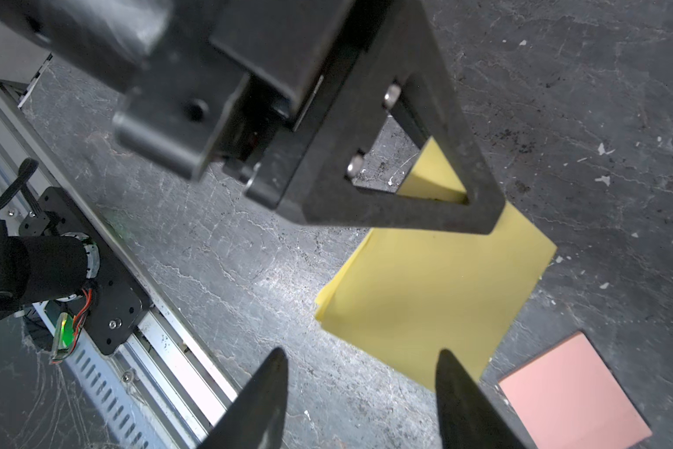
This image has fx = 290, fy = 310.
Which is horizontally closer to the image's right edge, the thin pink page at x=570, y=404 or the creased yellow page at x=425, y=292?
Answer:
the thin pink page
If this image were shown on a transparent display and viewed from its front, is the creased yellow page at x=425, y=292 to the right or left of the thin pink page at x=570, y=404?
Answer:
left
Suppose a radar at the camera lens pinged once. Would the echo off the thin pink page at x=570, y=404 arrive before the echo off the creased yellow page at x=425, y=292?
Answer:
no
